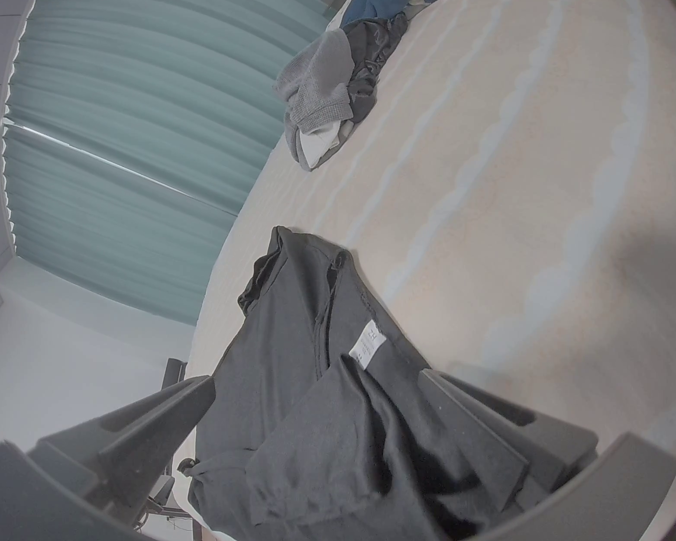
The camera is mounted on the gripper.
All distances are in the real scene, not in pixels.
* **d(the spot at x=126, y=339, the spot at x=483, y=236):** 2.845 m.
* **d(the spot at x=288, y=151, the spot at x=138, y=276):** 2.116 m.
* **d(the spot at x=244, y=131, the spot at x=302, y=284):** 1.517 m.
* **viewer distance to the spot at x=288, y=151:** 0.672 m.
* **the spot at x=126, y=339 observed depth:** 1.678 m.
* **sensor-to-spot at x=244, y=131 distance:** 1.263 m.
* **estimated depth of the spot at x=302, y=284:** 0.225 m.
